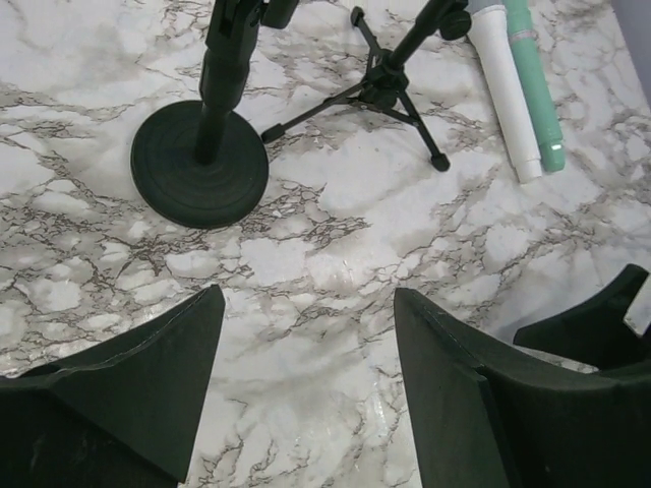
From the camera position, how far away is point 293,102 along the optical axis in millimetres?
382

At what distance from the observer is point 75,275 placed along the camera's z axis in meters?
0.283

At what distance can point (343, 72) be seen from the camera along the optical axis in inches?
16.24

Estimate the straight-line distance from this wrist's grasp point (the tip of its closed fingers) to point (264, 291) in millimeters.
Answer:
190

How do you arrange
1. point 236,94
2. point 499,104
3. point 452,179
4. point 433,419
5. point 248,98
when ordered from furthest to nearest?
point 499,104 > point 452,179 > point 248,98 > point 236,94 > point 433,419

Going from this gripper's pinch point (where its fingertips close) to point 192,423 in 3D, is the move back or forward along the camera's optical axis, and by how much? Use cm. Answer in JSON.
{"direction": "back", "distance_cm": 3.6}

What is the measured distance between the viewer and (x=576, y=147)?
1.751ft

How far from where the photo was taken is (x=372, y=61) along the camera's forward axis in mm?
391

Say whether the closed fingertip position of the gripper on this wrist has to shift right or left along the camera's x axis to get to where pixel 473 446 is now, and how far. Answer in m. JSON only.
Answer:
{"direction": "right", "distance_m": 0.034}

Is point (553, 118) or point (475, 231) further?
point (553, 118)

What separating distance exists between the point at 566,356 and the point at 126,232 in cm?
39.9

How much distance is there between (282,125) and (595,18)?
0.595m

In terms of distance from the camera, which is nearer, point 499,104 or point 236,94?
point 236,94

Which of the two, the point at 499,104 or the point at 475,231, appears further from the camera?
the point at 499,104

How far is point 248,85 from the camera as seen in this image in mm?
368

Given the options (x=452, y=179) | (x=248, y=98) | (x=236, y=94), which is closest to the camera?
(x=236, y=94)

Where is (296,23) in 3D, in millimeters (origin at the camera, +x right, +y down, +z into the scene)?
(-32, -230, 404)

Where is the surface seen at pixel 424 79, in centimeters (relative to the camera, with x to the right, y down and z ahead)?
(11.0, -19.4, 45.4)

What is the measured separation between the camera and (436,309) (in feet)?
0.388

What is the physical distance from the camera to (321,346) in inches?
13.42

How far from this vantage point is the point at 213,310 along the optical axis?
5.28 inches

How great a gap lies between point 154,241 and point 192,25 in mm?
205

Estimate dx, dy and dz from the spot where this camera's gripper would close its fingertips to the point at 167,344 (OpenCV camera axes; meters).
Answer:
(-0.032, 0.004, -0.054)

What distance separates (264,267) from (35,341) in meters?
0.168

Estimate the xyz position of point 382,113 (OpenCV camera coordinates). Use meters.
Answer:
(0.058, -0.143, 0.420)

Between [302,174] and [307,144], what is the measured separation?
0.031m

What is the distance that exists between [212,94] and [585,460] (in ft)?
0.746
